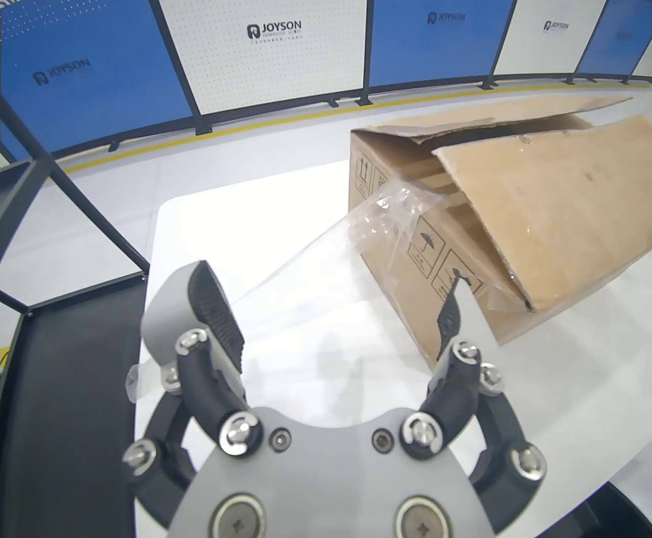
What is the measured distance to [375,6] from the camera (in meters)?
1.74

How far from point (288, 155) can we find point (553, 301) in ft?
6.06

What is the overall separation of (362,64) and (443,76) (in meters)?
0.89

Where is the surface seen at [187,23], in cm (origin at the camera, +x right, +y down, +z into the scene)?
(-98.0, -166.2, 149.8)

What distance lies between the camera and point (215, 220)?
0.42 metres

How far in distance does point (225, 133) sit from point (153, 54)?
66.2 cm

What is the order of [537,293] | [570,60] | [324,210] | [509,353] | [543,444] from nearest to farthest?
[537,293] < [543,444] < [509,353] < [324,210] < [570,60]

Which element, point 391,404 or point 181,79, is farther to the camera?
point 181,79

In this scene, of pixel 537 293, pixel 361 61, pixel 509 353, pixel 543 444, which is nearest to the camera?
pixel 537 293

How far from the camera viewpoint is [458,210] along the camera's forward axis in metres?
0.18

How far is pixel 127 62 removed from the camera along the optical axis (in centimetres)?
151.9

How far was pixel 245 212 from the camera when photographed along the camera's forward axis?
1.402 feet

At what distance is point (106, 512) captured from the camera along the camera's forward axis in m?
0.34

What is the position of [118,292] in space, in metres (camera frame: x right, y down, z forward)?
(-0.557, 0.061, 0.607)

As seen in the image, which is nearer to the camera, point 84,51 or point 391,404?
point 391,404

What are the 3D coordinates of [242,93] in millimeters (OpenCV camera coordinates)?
(-737, -1438, 1926)

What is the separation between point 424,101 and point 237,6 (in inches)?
66.97

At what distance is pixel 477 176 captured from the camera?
0.525ft

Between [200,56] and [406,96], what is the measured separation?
1.81 metres

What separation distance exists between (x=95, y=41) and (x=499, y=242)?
2497 millimetres

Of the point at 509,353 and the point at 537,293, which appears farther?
the point at 509,353

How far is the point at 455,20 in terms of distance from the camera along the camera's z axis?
1929 millimetres

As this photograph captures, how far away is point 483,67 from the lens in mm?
2321
